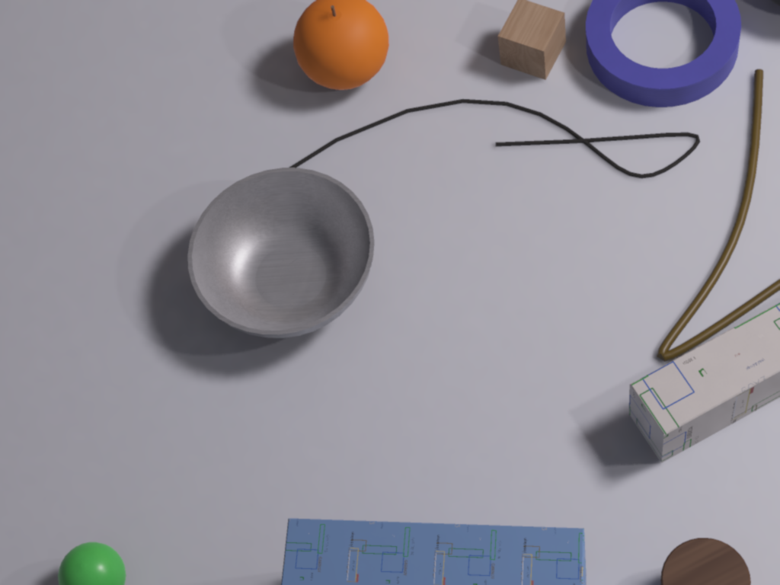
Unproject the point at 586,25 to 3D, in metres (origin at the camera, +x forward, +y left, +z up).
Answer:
(1.187, -0.143, 0.194)

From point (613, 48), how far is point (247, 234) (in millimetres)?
295

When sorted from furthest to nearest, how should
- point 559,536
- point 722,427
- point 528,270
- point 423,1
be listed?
1. point 423,1
2. point 528,270
3. point 722,427
4. point 559,536

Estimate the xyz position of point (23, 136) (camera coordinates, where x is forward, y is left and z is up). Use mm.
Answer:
(1232, 277, 118)

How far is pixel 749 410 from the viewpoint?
3.461ft

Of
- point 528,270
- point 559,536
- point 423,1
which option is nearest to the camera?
point 559,536

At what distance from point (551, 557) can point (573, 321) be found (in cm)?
22.0

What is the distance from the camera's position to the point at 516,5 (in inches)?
46.72

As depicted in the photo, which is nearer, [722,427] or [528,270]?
[722,427]

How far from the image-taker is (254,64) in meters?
1.236

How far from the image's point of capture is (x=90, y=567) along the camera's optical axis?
102.5cm

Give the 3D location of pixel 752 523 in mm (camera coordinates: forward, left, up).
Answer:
(1030, -229, -146)

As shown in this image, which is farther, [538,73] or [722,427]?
[538,73]

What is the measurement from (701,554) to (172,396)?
37.5 cm

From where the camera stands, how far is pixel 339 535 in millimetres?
957

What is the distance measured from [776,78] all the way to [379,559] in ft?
1.568

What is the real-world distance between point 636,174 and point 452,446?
23.9 centimetres

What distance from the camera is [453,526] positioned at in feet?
3.121

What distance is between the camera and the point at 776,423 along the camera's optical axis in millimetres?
1058

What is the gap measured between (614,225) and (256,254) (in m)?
0.253

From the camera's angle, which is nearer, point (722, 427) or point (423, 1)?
point (722, 427)

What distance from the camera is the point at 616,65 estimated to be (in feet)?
3.832

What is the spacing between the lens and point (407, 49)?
4.019ft
